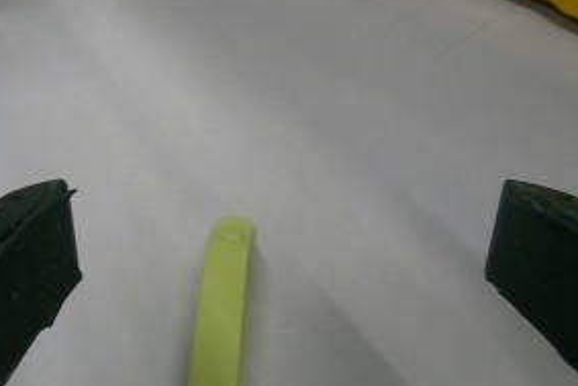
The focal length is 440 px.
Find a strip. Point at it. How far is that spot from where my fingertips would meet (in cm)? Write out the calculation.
Where the fingertips would meet: pixel (279, 219), depth ≈ 11.2 cm
Strip: pixel (221, 333), depth ≈ 12.4 cm
Forward = object depth − fingertip depth = 12.4 − 11.2 = 1.2 cm
Right of the fingertips ≈ -1.5 cm
Down from the fingertips ≈ 3.3 cm
Distance = √(forward² + right² + down²) = √(1.2² + (-1.5)² + 3.3²) = 3.8 cm
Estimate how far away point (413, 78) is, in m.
0.195
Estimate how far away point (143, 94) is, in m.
0.201
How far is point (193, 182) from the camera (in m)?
0.168
